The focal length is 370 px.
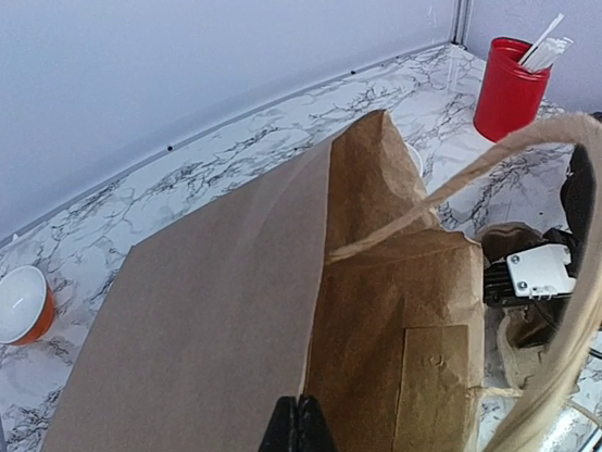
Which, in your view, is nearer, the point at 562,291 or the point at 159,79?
the point at 562,291

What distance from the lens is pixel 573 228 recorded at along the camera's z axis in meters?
0.215

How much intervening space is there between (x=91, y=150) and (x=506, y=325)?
2.155 feet

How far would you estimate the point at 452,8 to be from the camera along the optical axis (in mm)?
752

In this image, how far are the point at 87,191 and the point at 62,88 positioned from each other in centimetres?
19.1

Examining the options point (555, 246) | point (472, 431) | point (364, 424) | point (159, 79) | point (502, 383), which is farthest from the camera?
point (159, 79)

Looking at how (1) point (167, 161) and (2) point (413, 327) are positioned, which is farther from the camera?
(1) point (167, 161)

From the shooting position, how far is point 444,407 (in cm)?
17.9

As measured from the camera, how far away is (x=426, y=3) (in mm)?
705

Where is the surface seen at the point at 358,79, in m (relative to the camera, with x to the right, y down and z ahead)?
(0.115, -0.293, 0.692)

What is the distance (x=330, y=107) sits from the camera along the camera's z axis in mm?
638

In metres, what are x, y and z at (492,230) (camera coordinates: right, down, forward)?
(0.230, 0.006, 0.401)

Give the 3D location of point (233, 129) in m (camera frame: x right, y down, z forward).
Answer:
(-0.120, -0.169, 0.625)

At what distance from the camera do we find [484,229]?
0.408m

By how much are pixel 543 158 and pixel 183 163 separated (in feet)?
1.996

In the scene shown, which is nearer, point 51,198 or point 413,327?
point 413,327

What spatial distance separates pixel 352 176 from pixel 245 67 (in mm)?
521

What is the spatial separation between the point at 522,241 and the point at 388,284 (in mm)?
266

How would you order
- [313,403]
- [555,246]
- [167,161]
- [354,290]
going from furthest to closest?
[167,161], [555,246], [354,290], [313,403]

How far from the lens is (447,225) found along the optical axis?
45.9cm

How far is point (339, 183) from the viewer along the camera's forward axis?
0.179 m

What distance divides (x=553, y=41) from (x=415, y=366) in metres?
0.444

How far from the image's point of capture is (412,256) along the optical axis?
22.1 centimetres
